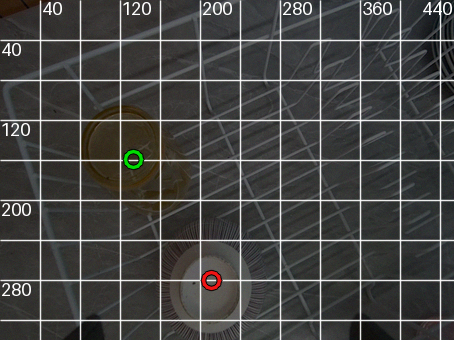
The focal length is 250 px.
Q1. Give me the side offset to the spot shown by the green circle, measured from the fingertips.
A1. left: 6.9 cm

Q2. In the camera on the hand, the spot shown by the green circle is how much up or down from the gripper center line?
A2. up: 1.7 cm

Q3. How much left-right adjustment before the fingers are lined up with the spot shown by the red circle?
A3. left: 1.1 cm

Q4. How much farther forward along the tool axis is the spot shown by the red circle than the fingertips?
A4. about 9.4 cm

